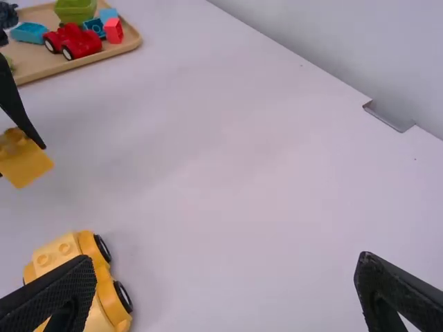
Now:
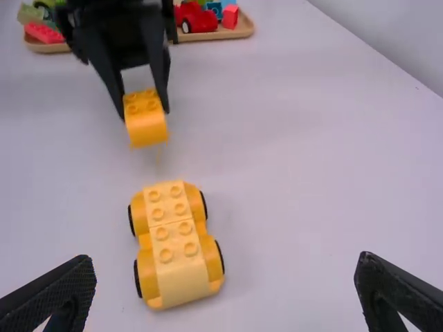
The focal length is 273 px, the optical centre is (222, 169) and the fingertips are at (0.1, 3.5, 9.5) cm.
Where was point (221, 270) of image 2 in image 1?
[124, 311]
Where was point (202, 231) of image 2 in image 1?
[102, 276]
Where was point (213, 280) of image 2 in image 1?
[117, 323]
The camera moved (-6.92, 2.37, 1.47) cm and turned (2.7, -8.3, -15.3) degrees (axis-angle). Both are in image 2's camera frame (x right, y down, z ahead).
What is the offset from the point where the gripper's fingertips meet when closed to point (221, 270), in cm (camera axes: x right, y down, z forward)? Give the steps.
Same point in image 1: (124, 311)
Lens distortion: small
Corrected for the turn = (124, 311) rotated by (-2.7, 8.3, 15.3) degrees = (130, 295)
Disparity in x = 130 - 221 = -91 px
Pixels from centre = 130 - 222 = -92 px
Depth = (focal length * move right - pixels from centre * move ahead) / disparity = (273 * (-6.92) - (-92) * 1.47) / (-91) = (-1889.16 - (-135.24)) / (-91) = -1753.92 / (-91) = 19.3 cm
Right of the camera = (x - centre x) * depth / focal length = (221 - 222) * 19.3 / 273 = -0.1 cm
Down from the camera = (y - centre y) * depth / focal length = (270 - 169) * 19.3 / 273 = 7.1 cm
Offset = (right, down, depth) - fingertips = (-0.1, 7.1, 19.3) - (0.1, 3.5, 9.5) = (-0.2, 3.6, 9.8) cm
Between the fingers? no
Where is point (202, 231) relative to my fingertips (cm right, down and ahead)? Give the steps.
Same point in image 1: (102, 276)
Lens distortion: small
Corrected for the turn = (102, 276) rotated by (-2.7, 8.3, 15.3) degrees = (121, 255)
Disparity in x = 121 - 202 = -81 px
Pixels from centre = 121 - 222 = -101 px
Depth = (focal length * move right - pixels from centre * move ahead) / disparity = (273 * (-6.92) - (-101) * 1.47) / (-81) = (-1889.16 - (-148.47)) / (-81) = -1740.69 / (-81) = 21.5 cm
Right of the camera = (x - centre x) * depth / focal length = (202 - 222) * 21.5 / 273 = -1.6 cm
Down from the camera = (y - centre y) * depth / focal length = (231 - 169) * 21.5 / 273 = 4.9 cm
Offset = (right, down, depth) - fingertips = (-1.6, 4.9, 21.5) - (0.1, 3.5, 9.5) = (-1.7, 1.4, 12.0) cm
Between the fingers? no
